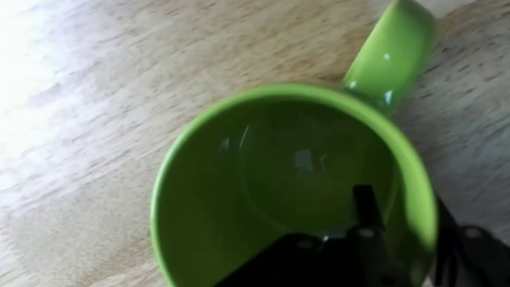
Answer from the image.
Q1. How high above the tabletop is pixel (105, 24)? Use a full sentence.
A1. Relative to the tabletop, the height of pixel (105, 24) is 0.0 centimetres.

